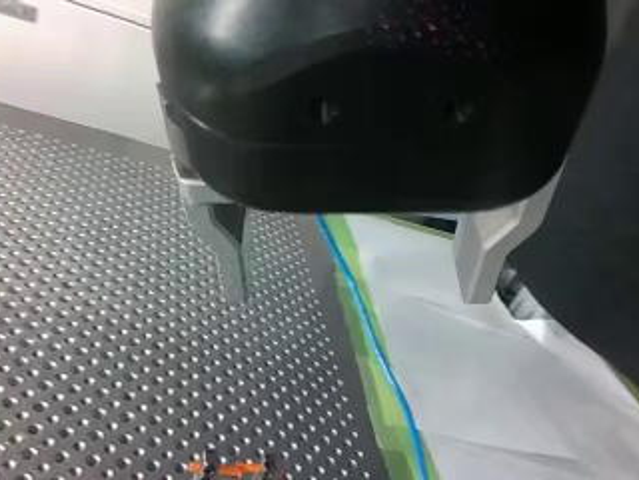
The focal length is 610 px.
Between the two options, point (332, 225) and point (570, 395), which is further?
point (332, 225)

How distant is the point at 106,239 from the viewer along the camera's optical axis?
616 mm

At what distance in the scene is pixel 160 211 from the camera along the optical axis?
0.703 metres

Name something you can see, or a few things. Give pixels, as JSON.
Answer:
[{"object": "cable", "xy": [370, 331]}]

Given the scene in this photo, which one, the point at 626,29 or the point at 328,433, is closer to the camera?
the point at 328,433

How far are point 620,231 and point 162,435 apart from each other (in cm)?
62.7

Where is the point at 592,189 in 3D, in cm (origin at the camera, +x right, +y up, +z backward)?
(36.4, 6.8, -82.1)

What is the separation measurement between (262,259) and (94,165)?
0.237 m

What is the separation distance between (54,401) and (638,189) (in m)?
0.700

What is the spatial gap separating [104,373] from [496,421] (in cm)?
38.8

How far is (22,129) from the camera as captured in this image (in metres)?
0.739

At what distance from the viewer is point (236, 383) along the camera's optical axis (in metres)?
0.517

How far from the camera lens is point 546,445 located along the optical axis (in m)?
0.619

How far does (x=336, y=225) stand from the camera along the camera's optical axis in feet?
2.800

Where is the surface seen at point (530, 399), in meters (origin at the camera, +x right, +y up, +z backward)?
(0.239, -0.180, -0.688)

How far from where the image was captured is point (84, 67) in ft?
3.289

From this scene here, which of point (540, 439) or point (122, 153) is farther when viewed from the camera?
point (122, 153)

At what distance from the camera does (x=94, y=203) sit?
2.178ft
